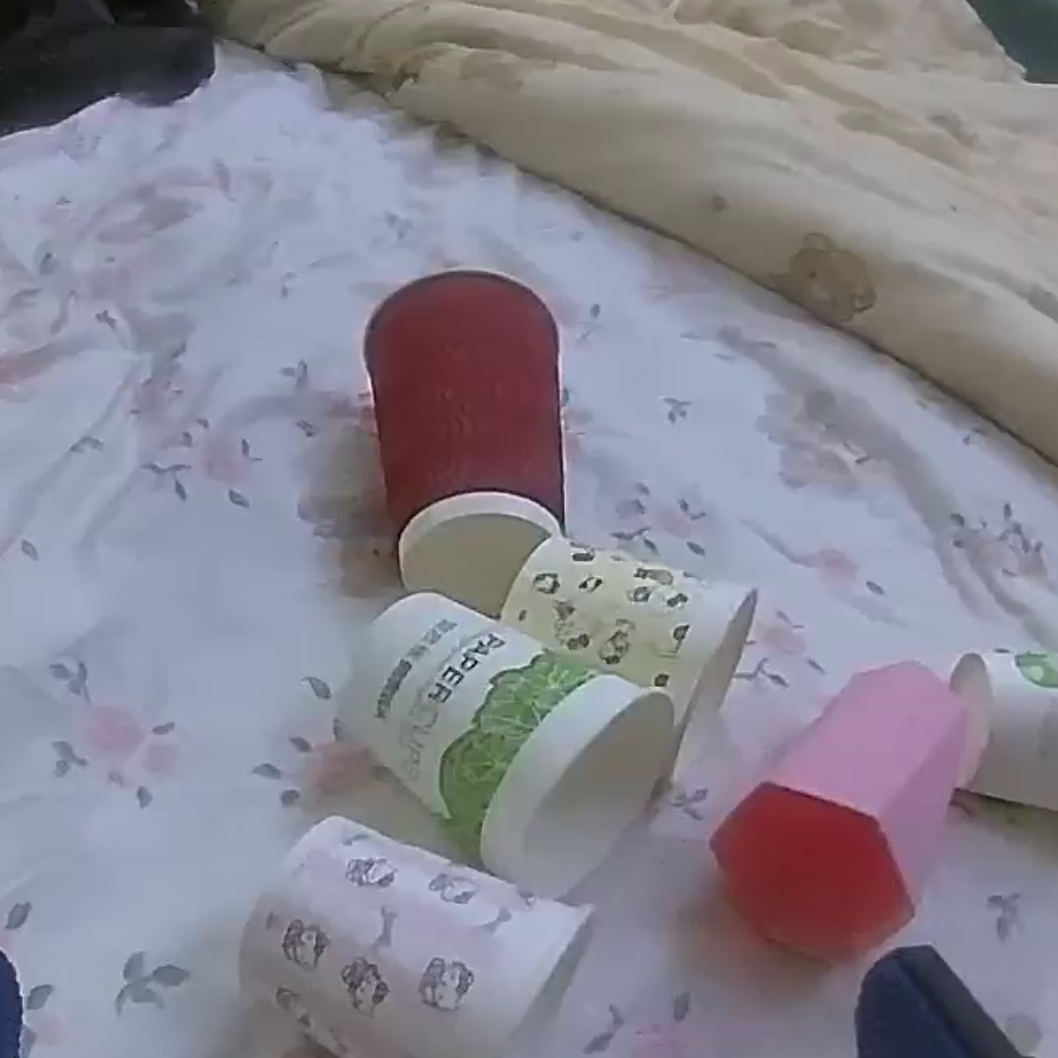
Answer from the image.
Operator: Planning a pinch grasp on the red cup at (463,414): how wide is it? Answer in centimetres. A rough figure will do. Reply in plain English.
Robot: The width of the red cup at (463,414) is 7 centimetres.
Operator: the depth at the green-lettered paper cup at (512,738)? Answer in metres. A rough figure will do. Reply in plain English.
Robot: The camera is separated from the green-lettered paper cup at (512,738) by 0.26 metres.
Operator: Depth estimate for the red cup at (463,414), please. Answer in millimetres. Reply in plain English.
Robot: The red cup at (463,414) sits 363 millimetres from the camera.
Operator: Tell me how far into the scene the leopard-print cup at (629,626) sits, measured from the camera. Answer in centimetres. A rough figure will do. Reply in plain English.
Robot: The z-distance from the camera to the leopard-print cup at (629,626) is 30 centimetres.
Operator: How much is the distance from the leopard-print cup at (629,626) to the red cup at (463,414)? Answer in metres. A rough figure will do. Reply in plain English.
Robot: The vector from the leopard-print cup at (629,626) to the red cup at (463,414) has a length of 0.11 metres.
